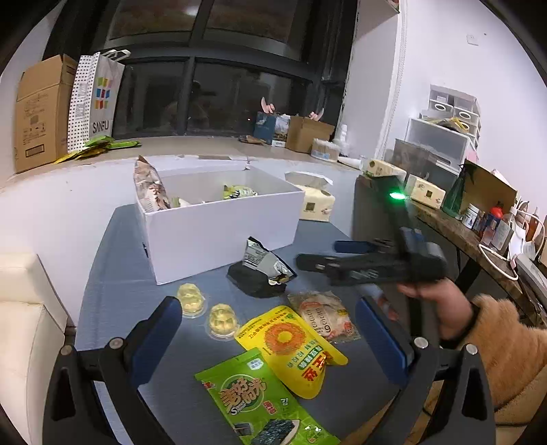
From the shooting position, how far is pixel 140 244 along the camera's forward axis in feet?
1.150

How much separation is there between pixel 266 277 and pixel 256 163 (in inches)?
16.04

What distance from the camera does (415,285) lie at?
162mm

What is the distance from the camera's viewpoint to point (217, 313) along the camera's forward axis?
0.791 feet

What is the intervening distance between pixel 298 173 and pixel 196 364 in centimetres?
46.0

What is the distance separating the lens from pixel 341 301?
0.319 meters

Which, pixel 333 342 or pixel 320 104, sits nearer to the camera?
pixel 333 342

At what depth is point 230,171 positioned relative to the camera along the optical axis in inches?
19.22

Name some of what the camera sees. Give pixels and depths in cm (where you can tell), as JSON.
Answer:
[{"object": "cluttered wooden side table", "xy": [462, 226]}, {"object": "silver-black bag", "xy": [265, 265], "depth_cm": 28.7}, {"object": "white box", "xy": [219, 233], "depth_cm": 30.5}, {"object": "blue-grey table", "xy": [113, 274], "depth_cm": 27.0}, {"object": "green seaweed packet", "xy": [256, 397], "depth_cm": 16.3}, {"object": "clear round-cracker pack", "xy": [321, 315]}]

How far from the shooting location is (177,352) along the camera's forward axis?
19.9 cm

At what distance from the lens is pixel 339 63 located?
85.9 cm

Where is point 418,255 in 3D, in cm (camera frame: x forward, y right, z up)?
(15.8, 13.7, -1.7)

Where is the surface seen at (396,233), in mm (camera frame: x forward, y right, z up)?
(174, 120, 3)

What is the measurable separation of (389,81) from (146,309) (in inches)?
42.00

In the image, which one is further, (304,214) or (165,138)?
(165,138)

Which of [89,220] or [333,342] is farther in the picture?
[89,220]

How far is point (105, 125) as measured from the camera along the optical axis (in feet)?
2.017

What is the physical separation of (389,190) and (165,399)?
0.304 metres
